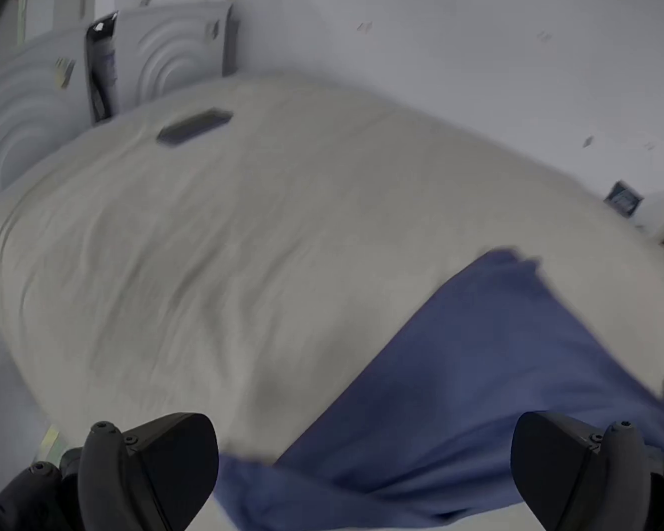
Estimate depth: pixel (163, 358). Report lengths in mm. About 219 millimetres.
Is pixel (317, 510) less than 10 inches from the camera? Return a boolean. True
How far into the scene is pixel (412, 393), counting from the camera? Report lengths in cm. Roughly 22.9 centimetres.
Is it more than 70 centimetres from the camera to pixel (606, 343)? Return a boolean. False
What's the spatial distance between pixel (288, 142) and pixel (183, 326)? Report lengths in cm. It's about 40.1 centimetres.
